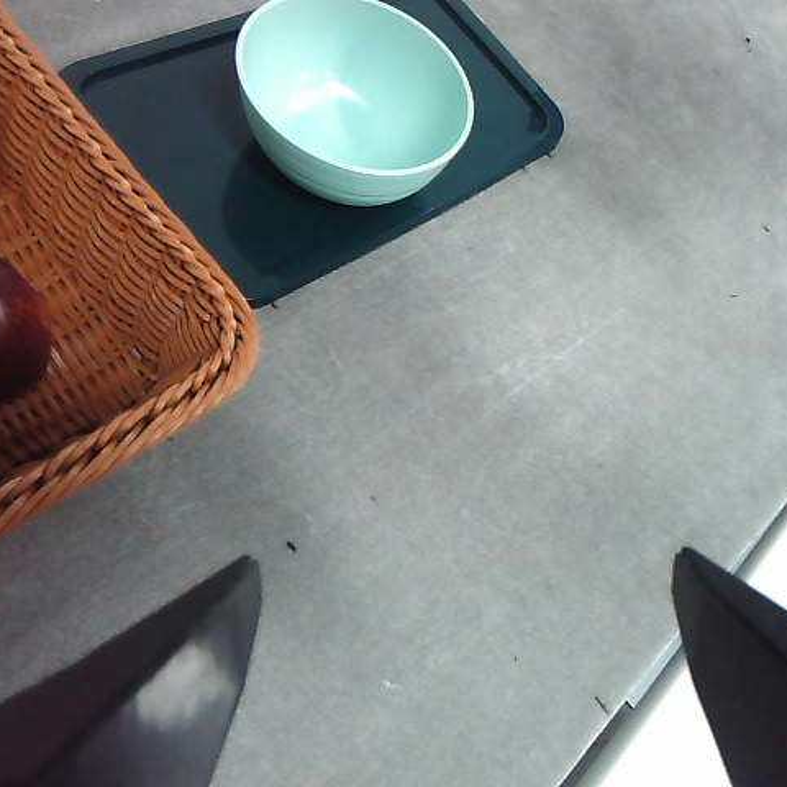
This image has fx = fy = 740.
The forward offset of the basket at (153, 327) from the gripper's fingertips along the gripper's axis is 20.7 centimetres.
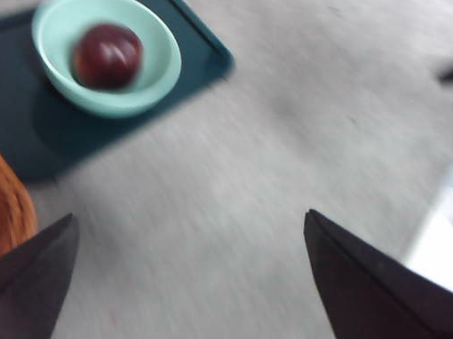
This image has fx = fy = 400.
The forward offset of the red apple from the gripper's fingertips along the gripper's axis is 23.6 centimetres.
